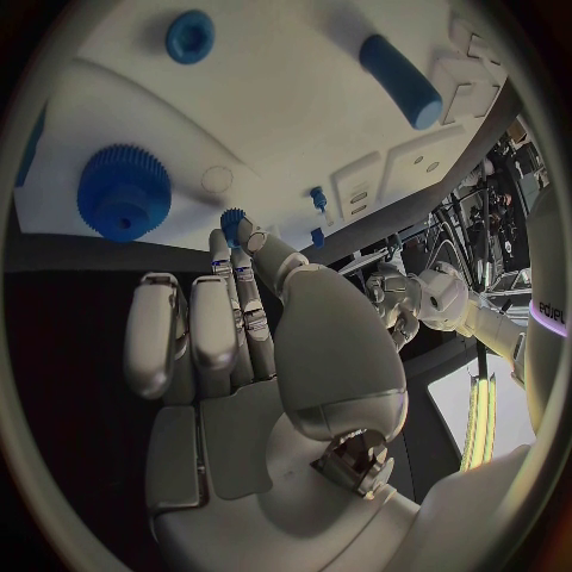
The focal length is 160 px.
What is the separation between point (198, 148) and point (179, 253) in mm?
131

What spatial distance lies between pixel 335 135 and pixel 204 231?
13.9cm

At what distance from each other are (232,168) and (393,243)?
1577 millimetres

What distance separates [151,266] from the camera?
6.69 inches

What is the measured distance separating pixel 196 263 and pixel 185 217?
4.38 inches

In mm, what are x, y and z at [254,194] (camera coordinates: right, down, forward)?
(-24, -64, 131)

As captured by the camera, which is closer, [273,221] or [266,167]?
[266,167]

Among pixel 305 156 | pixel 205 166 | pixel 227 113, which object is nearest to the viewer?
pixel 227 113

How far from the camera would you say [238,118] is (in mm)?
58

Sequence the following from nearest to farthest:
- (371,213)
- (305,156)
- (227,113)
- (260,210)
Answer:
(227,113) < (305,156) < (260,210) < (371,213)

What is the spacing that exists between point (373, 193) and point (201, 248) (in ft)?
0.751

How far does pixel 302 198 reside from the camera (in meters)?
0.162

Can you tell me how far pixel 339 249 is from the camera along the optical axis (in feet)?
1.537

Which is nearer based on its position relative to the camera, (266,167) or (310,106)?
(310,106)

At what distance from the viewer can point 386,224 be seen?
1.246ft

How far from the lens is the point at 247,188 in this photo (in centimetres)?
12.1

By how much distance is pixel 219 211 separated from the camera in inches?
5.24

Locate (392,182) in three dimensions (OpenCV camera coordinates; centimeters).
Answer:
(14.6, -10.9, 16.5)

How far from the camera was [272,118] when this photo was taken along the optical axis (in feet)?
0.214

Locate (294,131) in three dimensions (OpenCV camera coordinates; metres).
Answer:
(0.008, -0.072, 0.077)

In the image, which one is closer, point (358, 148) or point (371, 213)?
point (358, 148)

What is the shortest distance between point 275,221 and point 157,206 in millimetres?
133

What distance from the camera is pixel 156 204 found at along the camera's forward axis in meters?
0.074
